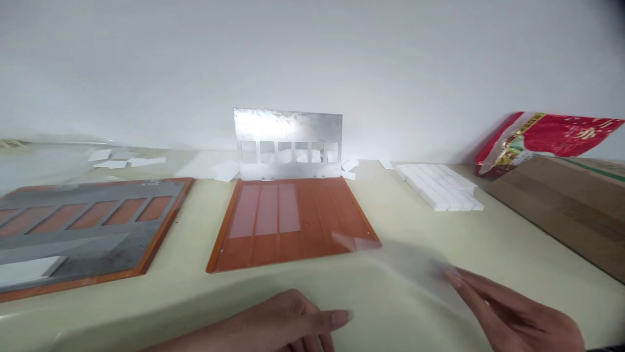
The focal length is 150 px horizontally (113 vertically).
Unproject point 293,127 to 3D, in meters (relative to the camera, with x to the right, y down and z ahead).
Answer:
(-0.068, -0.166, 0.416)

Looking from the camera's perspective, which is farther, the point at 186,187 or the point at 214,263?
the point at 186,187

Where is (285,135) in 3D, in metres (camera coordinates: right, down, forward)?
(-0.089, -0.139, 0.417)

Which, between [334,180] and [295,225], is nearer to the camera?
[295,225]

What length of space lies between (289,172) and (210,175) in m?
0.212

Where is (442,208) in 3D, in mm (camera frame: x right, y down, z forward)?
(349, 126, 431)

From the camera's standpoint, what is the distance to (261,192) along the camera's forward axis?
0.397 metres

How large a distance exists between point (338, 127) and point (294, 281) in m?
0.459

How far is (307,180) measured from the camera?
0.457 metres

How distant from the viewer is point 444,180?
1.716ft

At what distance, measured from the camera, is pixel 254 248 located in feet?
0.904

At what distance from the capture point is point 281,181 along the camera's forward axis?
44.2 centimetres

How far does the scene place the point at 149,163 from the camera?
45.8 cm

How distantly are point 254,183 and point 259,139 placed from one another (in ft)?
0.521

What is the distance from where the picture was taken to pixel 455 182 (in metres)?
0.518

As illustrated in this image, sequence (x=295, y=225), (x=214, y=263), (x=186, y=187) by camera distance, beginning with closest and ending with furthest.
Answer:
(x=214, y=263) < (x=295, y=225) < (x=186, y=187)

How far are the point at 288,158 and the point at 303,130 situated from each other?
0.110 meters

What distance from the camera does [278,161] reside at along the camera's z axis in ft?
1.410

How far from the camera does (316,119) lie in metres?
0.427

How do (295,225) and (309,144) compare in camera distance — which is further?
(309,144)

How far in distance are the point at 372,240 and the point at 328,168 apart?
0.872 ft

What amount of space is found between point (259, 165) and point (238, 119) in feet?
0.519

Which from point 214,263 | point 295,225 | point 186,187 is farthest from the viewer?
point 186,187
